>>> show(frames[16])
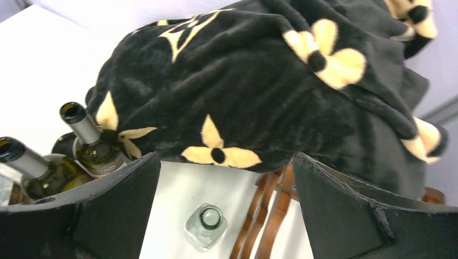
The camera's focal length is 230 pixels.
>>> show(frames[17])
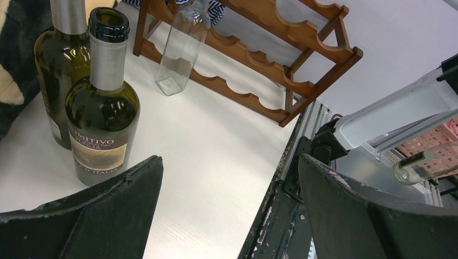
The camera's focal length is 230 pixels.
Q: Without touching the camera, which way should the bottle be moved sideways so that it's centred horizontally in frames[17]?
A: right
